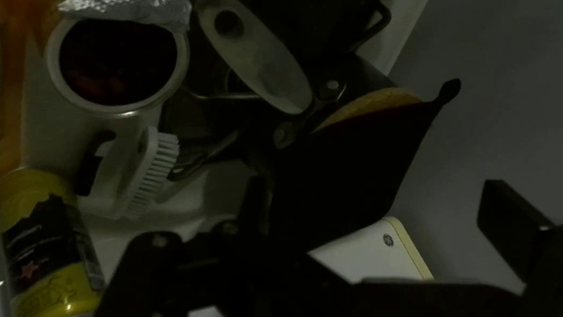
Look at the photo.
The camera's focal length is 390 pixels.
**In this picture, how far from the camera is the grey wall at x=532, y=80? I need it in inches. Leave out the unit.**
15.5

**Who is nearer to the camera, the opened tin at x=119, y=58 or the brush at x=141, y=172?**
opened tin

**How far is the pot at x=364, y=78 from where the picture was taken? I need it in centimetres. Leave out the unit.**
34.6

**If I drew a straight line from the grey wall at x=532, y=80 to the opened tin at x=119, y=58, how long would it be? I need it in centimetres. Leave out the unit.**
38.7

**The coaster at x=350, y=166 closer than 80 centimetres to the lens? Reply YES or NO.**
YES

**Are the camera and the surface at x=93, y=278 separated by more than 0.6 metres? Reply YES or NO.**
NO

